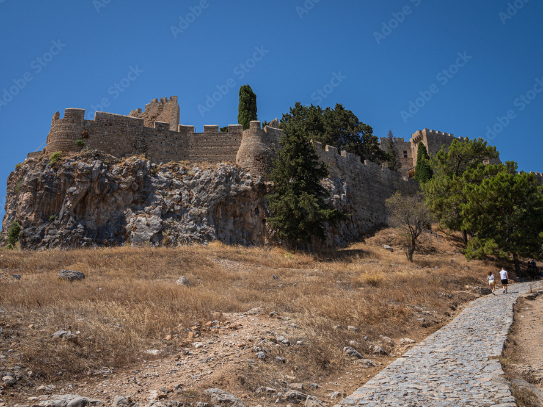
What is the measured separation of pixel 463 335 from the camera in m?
10.3

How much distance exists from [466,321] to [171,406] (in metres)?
9.65

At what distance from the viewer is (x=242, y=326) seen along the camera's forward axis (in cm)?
991

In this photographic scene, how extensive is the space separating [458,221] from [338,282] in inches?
564

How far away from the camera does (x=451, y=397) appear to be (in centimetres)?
632

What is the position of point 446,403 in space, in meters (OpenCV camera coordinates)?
(2.68, 3.06, 6.12)

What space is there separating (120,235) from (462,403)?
20538 millimetres

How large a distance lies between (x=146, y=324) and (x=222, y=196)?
16051mm

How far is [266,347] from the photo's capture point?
329 inches

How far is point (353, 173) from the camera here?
105 ft

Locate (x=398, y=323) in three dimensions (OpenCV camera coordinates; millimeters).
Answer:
(3652, 3442, 11476)

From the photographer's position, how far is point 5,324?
25.9 feet

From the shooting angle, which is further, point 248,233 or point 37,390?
point 248,233

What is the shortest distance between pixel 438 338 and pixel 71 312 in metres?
9.00

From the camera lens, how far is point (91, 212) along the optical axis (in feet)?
75.8

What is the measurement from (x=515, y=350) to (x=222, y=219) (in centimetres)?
1816

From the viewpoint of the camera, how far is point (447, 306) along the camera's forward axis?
557 inches

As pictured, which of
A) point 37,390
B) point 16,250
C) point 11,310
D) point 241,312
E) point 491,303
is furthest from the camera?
point 16,250

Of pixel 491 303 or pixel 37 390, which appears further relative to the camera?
pixel 491 303

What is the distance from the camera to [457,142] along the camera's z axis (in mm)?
31987

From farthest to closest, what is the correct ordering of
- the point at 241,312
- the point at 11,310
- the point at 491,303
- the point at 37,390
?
the point at 491,303
the point at 241,312
the point at 11,310
the point at 37,390

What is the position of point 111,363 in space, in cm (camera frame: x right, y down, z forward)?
(-289, 289, 717)

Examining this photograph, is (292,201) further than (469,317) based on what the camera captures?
Yes
